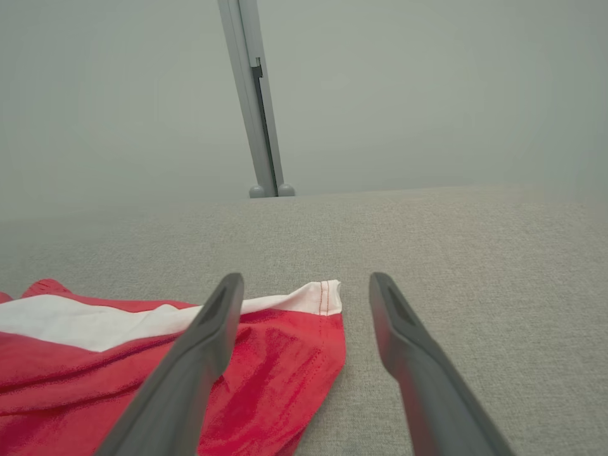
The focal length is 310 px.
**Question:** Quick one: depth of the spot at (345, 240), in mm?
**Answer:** Close to 320 mm.

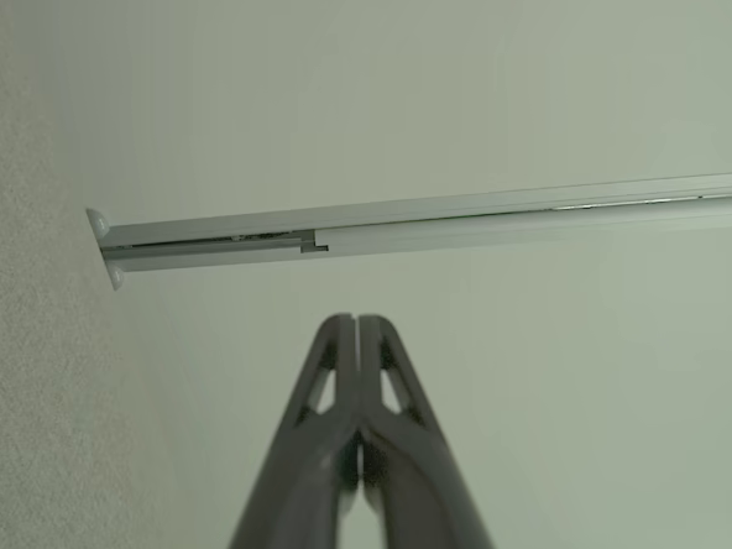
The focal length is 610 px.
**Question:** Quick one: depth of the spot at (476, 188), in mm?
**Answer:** Close to 757 mm.

